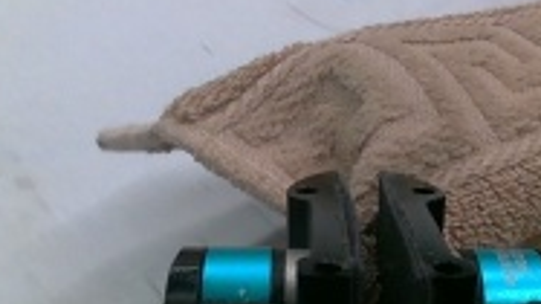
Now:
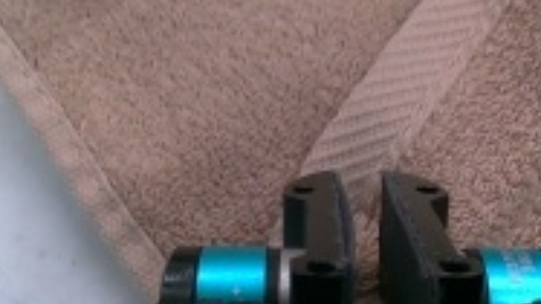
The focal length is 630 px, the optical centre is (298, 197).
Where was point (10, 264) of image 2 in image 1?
out of view
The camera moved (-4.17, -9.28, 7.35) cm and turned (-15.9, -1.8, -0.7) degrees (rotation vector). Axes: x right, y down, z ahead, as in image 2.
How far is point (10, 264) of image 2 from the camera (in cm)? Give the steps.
Same point in image 1: out of view, so can't triangulate
Depth by eye: about 12.5 cm
